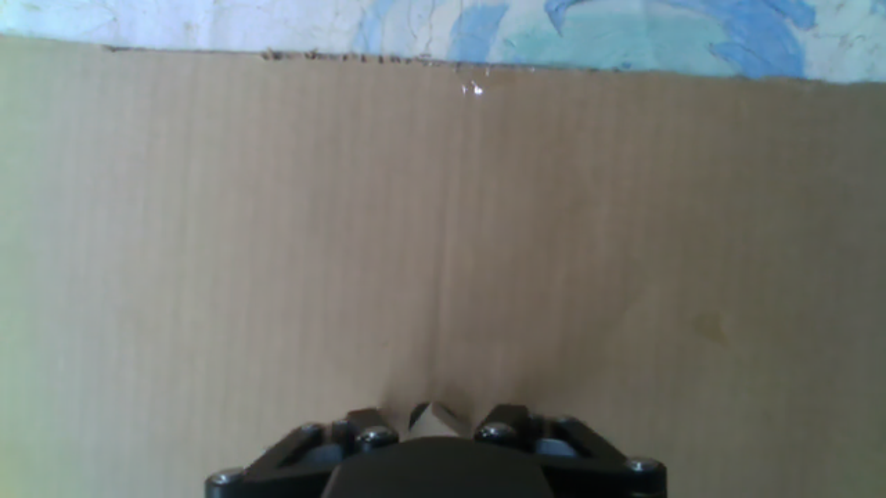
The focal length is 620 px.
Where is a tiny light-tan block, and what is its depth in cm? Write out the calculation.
Location: (442, 414)
Edges: (409, 422), (463, 419)
Span in pixels = √((463 - 409)² + (422 - 419)²) = 54 px
True span ≈ 2.3 cm
Distance from the camera = focal length × true span / span in pixels = 620 × 2.3 / 54 = 26.4 cm
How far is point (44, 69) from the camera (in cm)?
27.1
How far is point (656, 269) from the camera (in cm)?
26.3
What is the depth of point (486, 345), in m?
0.266
